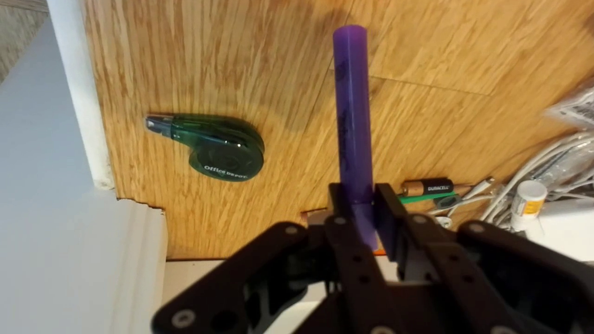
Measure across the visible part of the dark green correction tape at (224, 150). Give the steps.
True span ≈ 4.4 cm
Edges: (201, 173), (207, 114)
Span in pixels = √((207 − 201)² + (173 − 114)²) = 59 px
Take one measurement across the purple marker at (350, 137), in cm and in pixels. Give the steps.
True span ≈ 1.5 cm
Edges: (338, 138), (370, 137)
Span in pixels = √((370 − 338)² + (138 − 137)²) = 32 px
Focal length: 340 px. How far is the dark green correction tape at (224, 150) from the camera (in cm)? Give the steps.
Distance from the camera = focal length × true span / span in pixels = 340 × 4.4 / 59 = 25.4 cm
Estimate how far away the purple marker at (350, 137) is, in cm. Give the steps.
Distance from the camera = focal length × true span / span in pixels = 340 × 1.5 / 32 = 15.9 cm
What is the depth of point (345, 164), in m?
0.164
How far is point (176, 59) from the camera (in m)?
0.204
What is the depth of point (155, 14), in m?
0.183
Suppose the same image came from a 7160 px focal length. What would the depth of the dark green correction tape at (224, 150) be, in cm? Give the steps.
Distance from the camera = focal length × true span / span in pixels = 7160 × 4.4 / 59 = 534.0 cm
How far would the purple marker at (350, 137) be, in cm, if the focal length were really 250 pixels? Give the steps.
Distance from the camera = focal length × true span / span in pixels = 250 × 1.5 / 32 = 11.7 cm
